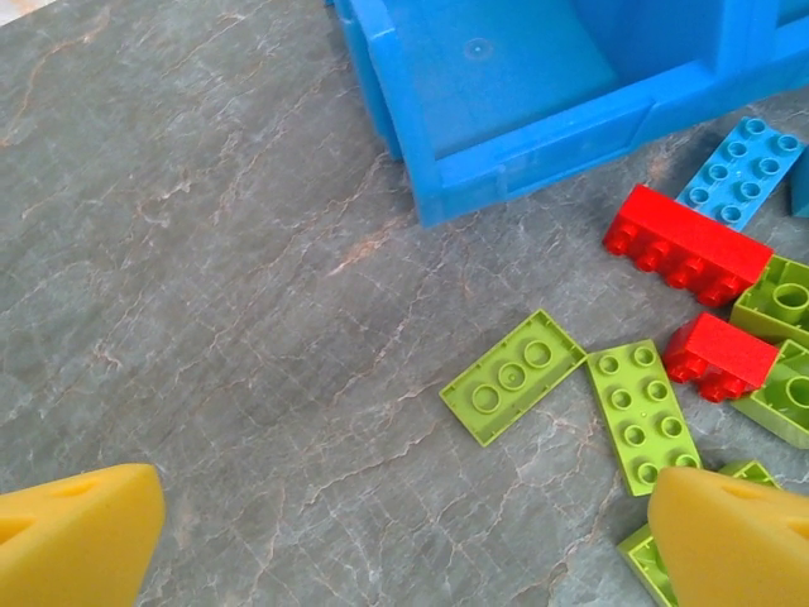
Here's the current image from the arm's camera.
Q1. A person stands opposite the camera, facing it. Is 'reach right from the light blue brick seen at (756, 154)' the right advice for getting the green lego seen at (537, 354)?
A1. yes

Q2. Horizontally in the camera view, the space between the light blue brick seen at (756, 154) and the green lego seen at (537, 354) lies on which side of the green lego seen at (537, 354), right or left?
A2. right

